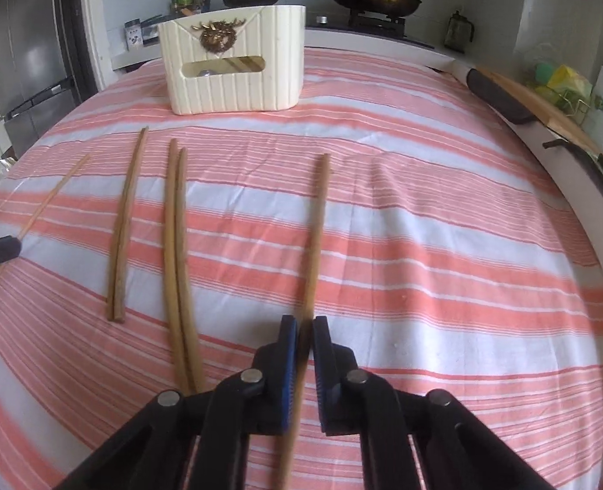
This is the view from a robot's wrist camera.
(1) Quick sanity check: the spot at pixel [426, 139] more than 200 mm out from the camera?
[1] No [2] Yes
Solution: 2
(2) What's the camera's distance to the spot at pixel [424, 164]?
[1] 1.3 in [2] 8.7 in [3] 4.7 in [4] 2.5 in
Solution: 2
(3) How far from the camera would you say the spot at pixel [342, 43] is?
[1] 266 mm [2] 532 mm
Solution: 2
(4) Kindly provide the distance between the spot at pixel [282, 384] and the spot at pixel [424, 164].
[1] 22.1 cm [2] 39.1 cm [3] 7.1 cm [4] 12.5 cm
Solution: 1
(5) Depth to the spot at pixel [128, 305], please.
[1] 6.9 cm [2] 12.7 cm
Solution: 2
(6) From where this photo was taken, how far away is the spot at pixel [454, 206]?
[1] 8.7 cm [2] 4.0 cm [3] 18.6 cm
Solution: 3
